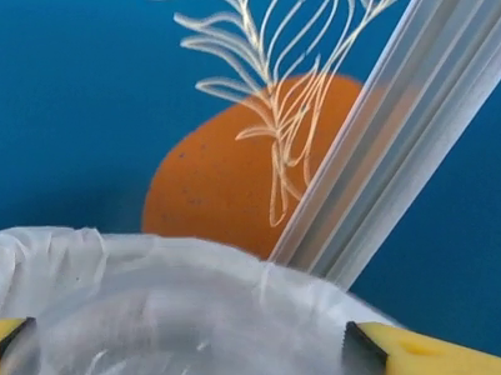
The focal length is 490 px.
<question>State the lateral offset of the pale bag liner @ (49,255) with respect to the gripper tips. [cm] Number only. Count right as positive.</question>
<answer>-4.6</answer>
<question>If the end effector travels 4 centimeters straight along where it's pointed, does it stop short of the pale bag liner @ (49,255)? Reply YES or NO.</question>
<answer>YES</answer>
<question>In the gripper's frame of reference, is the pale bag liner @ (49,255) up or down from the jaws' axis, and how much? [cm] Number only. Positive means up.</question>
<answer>-2.6</answer>
